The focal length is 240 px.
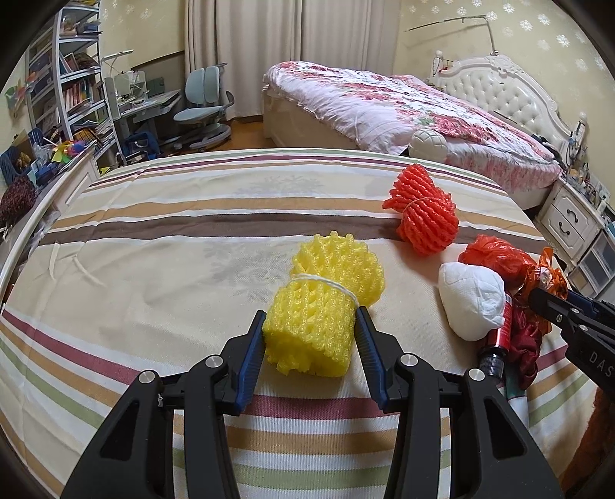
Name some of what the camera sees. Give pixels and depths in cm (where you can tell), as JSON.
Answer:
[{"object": "yellow foam net", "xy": [319, 307]}, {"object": "striped bedsheet", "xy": [173, 268], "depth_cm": 15.9}, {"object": "floral cover", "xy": [403, 107], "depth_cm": 57.2}, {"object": "chair", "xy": [204, 103], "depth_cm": 170.2}]

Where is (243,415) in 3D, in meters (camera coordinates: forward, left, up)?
(0.098, 0.034, -0.080)

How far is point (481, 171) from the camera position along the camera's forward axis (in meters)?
0.579

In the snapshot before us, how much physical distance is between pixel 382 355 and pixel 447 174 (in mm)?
319

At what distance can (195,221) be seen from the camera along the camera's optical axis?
197 mm

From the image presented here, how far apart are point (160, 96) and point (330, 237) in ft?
7.482

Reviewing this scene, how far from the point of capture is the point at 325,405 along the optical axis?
0.104 metres

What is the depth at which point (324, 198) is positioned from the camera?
0.225 meters

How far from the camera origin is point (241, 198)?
0.222 metres

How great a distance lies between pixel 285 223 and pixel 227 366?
14.0cm

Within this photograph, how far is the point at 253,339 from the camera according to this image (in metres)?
0.092

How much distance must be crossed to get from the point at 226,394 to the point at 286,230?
14.4 centimetres

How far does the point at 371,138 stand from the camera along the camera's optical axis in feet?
1.615

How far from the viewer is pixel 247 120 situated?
224.6 cm

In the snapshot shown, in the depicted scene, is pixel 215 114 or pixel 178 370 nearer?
pixel 178 370

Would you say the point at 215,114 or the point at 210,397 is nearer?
the point at 210,397

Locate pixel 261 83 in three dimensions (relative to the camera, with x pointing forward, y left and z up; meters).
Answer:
(1.960, 0.520, 1.854)
